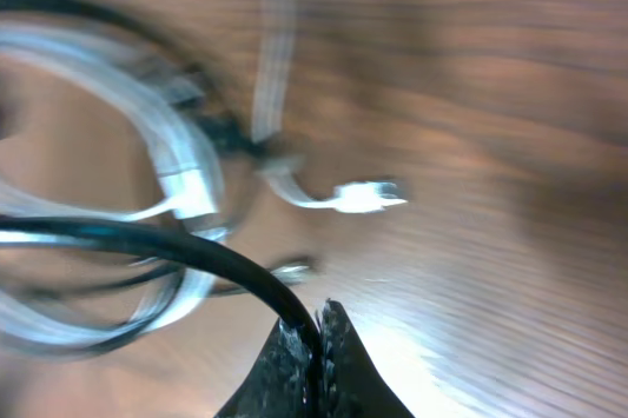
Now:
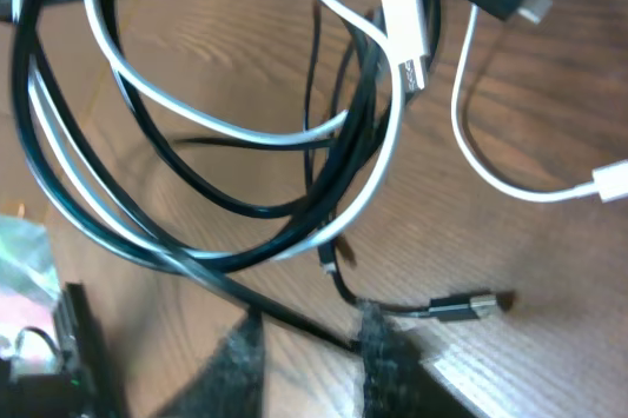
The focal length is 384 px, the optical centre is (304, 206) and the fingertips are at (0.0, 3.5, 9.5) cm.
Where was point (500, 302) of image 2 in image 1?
[305, 265]
